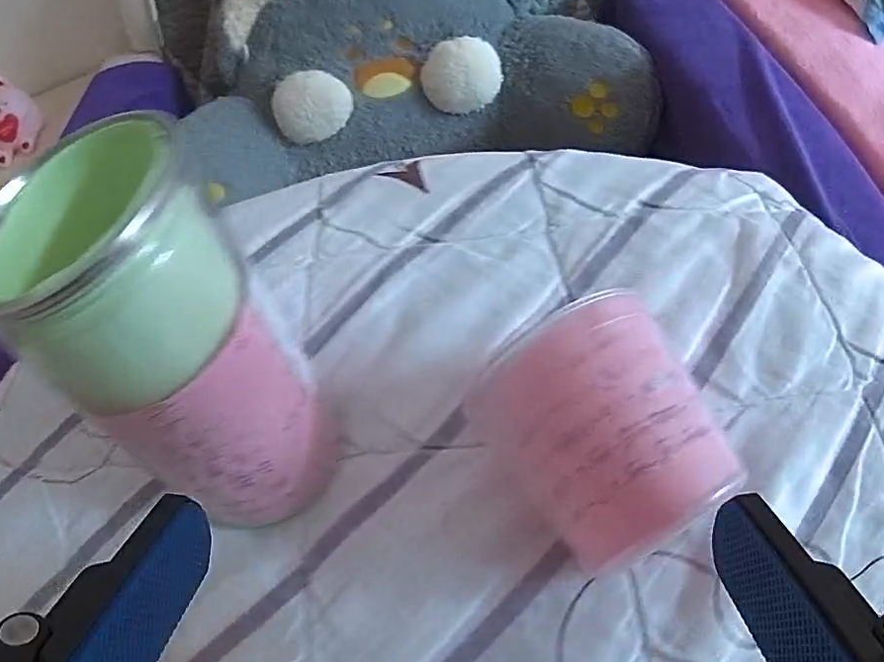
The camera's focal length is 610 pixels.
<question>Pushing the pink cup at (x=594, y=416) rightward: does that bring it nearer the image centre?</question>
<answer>No.</answer>
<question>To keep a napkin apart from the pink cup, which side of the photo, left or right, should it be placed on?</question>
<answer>Left.</answer>
